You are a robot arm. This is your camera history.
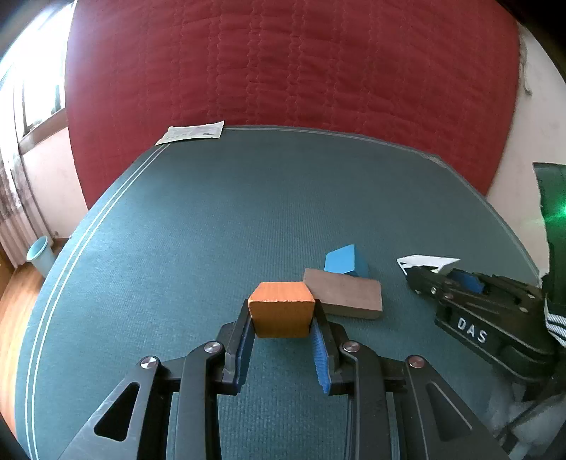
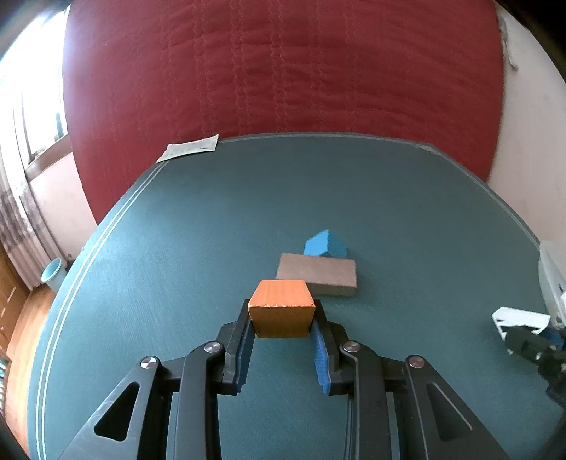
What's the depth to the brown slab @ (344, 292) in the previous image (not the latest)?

approximately 14.2 centimetres

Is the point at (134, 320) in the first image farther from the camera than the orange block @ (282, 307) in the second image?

yes

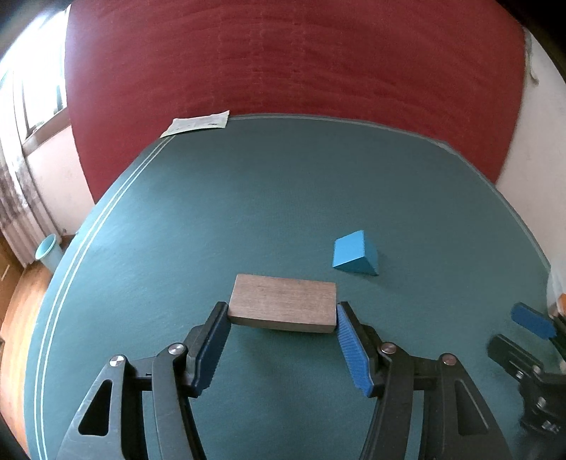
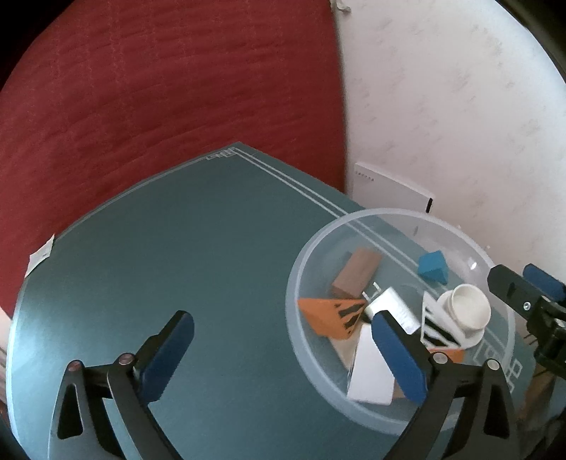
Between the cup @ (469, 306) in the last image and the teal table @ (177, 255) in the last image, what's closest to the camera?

the cup

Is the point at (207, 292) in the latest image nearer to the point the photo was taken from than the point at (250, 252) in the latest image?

yes

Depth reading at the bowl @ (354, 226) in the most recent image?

approximately 21.9 centimetres

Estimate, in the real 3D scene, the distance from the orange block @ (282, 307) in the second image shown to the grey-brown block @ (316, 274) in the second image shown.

approximately 6.4 centimetres

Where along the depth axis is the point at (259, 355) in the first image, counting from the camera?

approximately 12.0 centimetres

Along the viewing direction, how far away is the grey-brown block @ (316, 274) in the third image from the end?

approximately 15.4 centimetres

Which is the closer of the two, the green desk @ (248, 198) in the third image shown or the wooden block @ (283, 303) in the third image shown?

the wooden block

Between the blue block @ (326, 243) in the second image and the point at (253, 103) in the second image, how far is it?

approximately 48.5 centimetres

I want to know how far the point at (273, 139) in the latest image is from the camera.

approximately 65.5 centimetres

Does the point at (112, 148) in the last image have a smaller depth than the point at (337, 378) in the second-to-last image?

no

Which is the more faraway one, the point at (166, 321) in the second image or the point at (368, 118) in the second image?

the point at (368, 118) in the second image

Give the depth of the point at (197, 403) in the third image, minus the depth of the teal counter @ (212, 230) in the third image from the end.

-13.1 centimetres

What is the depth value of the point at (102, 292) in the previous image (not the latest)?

approximately 12.6 centimetres

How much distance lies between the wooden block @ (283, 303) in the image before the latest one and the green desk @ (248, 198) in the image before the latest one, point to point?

approximately 12.1 centimetres

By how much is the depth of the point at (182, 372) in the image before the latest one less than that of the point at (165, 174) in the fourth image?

42.0 centimetres

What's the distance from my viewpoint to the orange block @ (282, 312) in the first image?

approximately 9.9 centimetres

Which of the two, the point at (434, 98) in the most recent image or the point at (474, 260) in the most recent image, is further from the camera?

the point at (434, 98) in the most recent image

